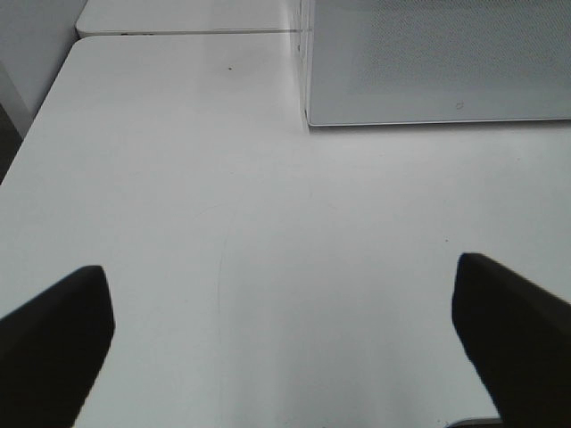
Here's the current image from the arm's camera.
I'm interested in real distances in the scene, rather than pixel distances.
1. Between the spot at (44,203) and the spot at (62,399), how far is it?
about 0.419m
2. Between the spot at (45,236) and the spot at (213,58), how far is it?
about 0.345m
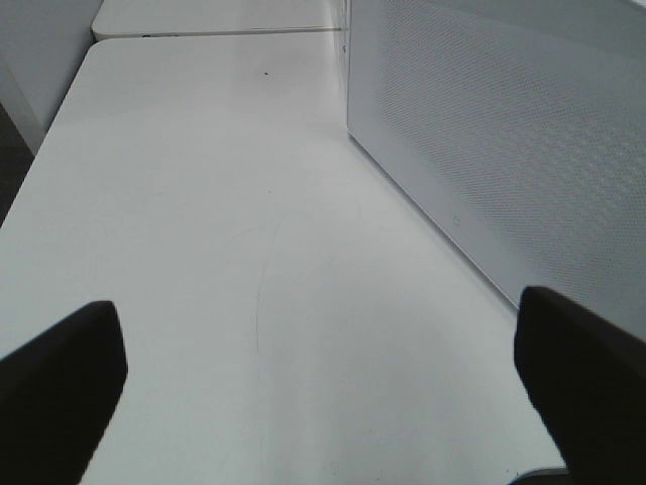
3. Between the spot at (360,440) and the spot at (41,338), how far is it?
about 0.286m
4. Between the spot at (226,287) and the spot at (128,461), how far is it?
about 0.145m
